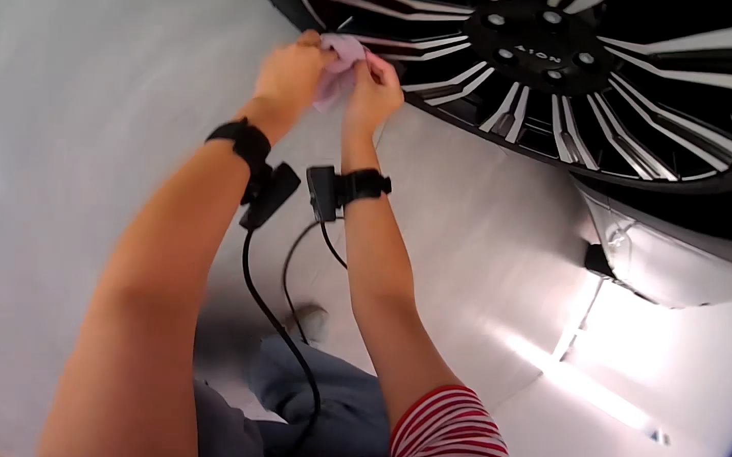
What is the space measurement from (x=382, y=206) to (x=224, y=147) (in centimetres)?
20.0

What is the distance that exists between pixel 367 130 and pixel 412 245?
0.418 meters

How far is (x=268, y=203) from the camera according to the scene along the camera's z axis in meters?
0.275

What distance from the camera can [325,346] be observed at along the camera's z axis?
601mm

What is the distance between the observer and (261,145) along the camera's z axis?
0.255 m

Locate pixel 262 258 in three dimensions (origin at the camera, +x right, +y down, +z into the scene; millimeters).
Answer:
(-176, 54, 518)

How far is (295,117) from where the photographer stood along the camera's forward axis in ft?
0.978

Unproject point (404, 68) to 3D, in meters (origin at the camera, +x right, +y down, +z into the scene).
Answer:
(0.065, -0.243, 0.438)

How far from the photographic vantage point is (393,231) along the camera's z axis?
379 millimetres

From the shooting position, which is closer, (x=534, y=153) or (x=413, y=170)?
(x=534, y=153)

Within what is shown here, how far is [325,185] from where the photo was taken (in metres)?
0.372

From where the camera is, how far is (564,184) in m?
1.273

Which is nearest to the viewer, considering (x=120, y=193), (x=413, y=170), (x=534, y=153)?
(x=120, y=193)

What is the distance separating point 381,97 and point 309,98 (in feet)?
0.354

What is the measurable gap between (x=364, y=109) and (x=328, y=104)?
0.340 feet

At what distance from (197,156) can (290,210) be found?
0.314 m

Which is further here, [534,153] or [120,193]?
[534,153]

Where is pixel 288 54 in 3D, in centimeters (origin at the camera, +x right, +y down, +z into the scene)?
(-7.5, -17.7, 27.8)

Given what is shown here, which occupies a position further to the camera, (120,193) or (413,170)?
(413,170)

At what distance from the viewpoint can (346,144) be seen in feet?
1.235

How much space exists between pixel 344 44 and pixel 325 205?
0.666ft

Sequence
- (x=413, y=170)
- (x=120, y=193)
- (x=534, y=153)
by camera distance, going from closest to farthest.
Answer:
(x=120, y=193)
(x=534, y=153)
(x=413, y=170)

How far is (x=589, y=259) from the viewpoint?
2765 millimetres
